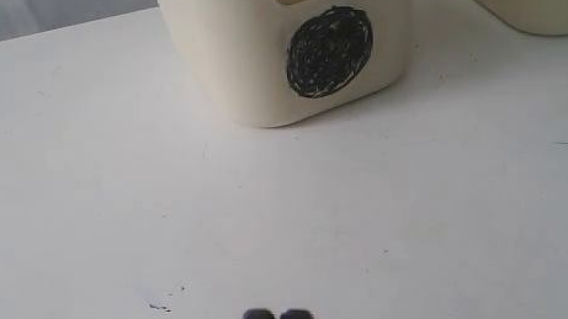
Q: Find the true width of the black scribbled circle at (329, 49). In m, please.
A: 0.067
